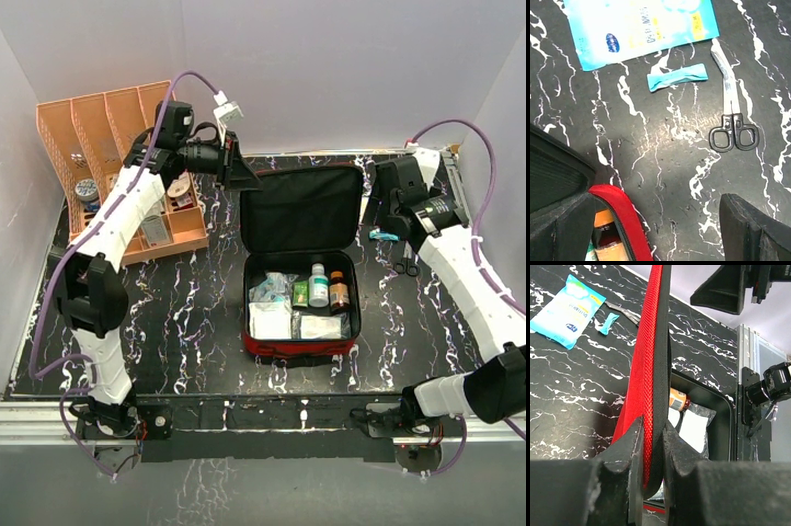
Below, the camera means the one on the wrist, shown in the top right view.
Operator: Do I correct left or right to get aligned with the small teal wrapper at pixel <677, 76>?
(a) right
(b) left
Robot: (a)
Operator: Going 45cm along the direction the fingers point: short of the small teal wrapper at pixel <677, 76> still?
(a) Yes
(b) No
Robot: (b)
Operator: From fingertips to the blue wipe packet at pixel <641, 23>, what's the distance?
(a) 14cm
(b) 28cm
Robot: (b)
